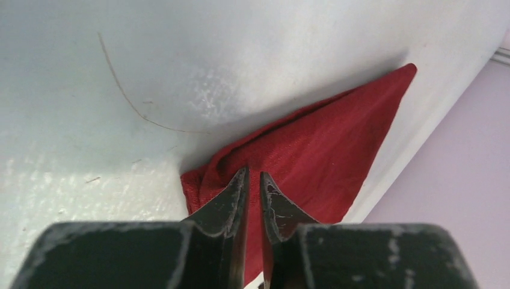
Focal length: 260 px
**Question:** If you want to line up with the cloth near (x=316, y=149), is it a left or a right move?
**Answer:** Right

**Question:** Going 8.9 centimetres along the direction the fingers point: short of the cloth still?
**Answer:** No

